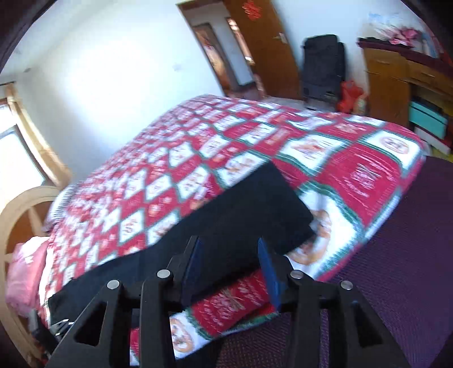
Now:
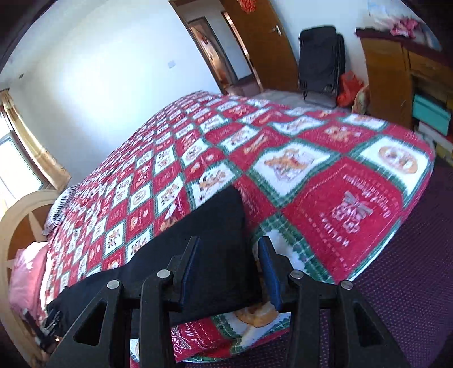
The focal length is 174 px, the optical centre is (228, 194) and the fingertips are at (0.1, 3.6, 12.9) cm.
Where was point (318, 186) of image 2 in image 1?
[337, 160]
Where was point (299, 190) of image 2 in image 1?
[323, 163]
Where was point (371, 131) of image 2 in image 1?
[372, 127]
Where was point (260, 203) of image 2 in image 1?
[294, 173]
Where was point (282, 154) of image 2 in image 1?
[303, 142]
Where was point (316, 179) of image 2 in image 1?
[336, 156]
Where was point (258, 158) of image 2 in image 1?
[284, 145]
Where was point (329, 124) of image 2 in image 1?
[337, 122]
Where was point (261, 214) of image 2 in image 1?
[297, 181]
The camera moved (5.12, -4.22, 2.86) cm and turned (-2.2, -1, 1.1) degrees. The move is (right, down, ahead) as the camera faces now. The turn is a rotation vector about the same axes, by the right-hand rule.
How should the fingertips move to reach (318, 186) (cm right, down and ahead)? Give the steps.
Same point in image 1: (337, 160)
Lens distortion: too large to triangulate
Depth by eye ~ 14.2 cm
Right of the camera ~ 8.1 cm
Down from the camera ~ -0.8 cm
From the fingertips = (right, down, depth) - fingertips = (8.1, -0.8, 14.2) - (0.1, 3.6, 12.9) = (8.0, -4.4, 1.3) cm
Would the fingertips close on that exact spot? no
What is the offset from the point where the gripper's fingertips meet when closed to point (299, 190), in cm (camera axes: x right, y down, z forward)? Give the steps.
Same point in image 1: (323, 163)
Lens distortion: too large to triangulate
Depth by eye ~ 15.1 cm
Right of the camera ~ 6.6 cm
Down from the camera ~ -0.4 cm
From the fingertips = (right, down, depth) - fingertips = (6.6, -0.4, 15.1) - (0.1, 3.6, 12.9) = (6.5, -4.0, 2.2) cm
Would the fingertips close on that exact spot? no
